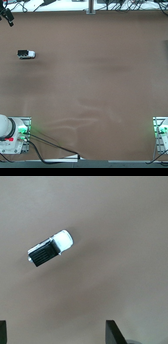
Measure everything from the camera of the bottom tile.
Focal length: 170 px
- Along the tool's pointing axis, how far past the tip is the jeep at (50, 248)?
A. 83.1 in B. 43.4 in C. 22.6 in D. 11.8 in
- D
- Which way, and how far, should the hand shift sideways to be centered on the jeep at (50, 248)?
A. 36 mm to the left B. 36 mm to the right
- A
